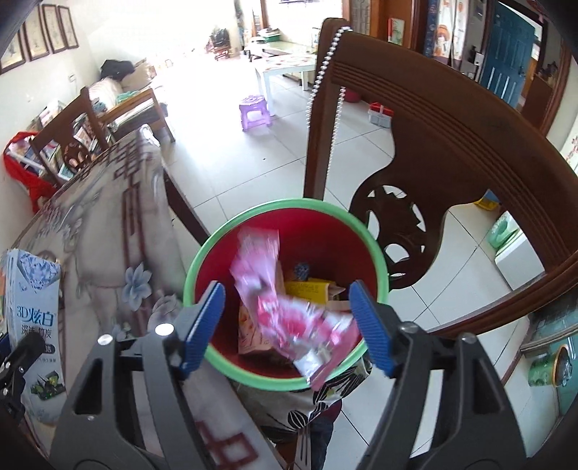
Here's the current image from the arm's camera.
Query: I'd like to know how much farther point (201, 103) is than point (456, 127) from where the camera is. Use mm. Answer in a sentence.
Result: The gap is 2027 mm.
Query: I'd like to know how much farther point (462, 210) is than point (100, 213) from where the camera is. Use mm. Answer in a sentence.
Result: The gap is 799 mm.
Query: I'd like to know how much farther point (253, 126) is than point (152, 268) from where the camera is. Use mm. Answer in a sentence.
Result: The gap is 1465 mm.
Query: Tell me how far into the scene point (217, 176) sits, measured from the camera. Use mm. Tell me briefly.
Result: Roughly 1416 mm from the viewpoint.
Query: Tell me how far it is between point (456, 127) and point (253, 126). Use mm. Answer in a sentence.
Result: The distance is about 1781 mm.
